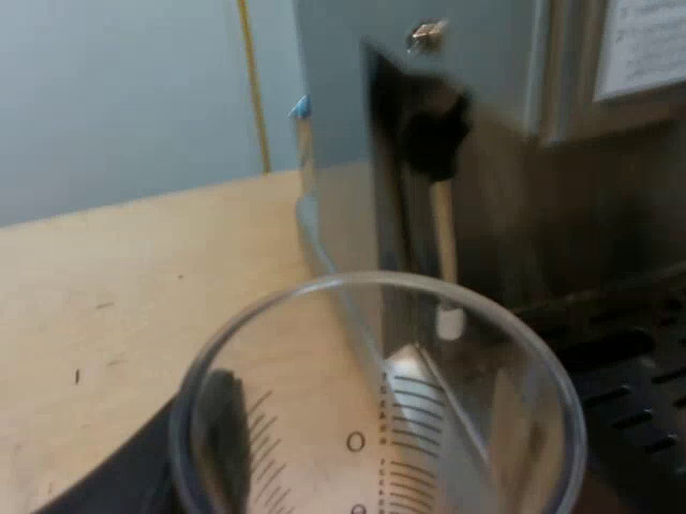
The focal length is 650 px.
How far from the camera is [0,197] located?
934 millimetres

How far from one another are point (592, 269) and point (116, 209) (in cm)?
40.6

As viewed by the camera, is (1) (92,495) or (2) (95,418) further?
(2) (95,418)

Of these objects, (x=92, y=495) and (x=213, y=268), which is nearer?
(x=92, y=495)

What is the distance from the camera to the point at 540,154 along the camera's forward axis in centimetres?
29.7

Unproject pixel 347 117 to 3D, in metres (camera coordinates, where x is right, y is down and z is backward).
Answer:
(-0.002, -0.073, -0.304)

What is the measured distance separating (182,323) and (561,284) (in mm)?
249

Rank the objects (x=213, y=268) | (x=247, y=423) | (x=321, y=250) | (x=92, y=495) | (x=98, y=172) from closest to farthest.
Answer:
(x=92, y=495) < (x=247, y=423) < (x=321, y=250) < (x=213, y=268) < (x=98, y=172)

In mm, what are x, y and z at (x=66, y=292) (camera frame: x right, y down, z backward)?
(-208, 14, -480)

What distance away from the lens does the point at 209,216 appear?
556 millimetres

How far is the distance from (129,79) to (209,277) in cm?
53.8

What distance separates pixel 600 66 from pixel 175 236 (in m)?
0.440

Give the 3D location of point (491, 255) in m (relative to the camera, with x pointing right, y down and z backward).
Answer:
(0.068, -0.009, -0.316)

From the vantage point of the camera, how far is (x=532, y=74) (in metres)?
0.154

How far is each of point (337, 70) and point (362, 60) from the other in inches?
1.61

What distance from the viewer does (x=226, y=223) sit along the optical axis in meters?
0.547

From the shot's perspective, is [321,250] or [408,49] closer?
[408,49]

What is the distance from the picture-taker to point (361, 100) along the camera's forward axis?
0.279m

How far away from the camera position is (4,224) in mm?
953

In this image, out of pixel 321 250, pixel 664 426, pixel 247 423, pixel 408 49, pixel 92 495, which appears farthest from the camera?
pixel 321 250

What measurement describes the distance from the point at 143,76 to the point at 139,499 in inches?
36.41

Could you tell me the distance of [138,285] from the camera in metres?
0.483

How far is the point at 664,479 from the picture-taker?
79 mm
